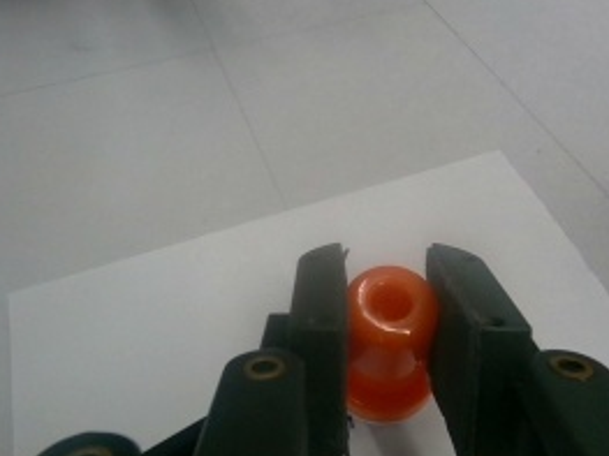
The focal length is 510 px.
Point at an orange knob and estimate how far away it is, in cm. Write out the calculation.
Position in the image: (392, 297)
Endpoints: (392, 267), (392, 420)
Apparent size = 420 - 267 = 153 px
Real size ~ 2.9 cm
Depth = focal length * real size / apparent size = 510 * 2.9 / 153 = 9.7 cm
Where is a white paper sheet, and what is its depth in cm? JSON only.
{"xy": [128, 332], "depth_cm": 12.5}
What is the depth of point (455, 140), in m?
0.17
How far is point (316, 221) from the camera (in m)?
0.15
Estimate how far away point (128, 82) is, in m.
0.18
